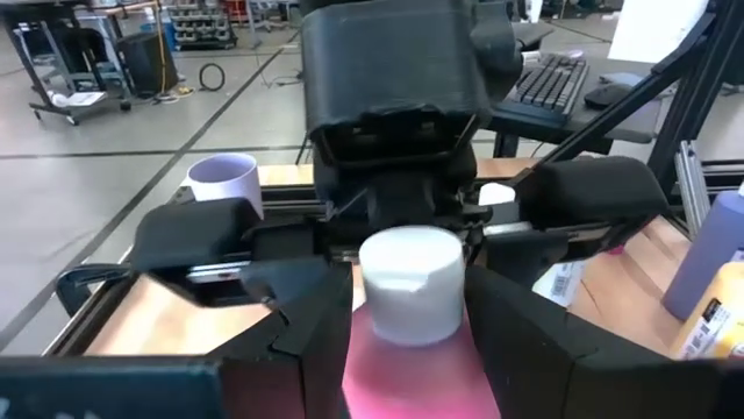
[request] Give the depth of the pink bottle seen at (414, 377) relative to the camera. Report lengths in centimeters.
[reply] 9.6
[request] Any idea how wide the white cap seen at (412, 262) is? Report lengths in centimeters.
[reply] 2.5
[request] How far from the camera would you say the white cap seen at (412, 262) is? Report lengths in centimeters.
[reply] 9.3
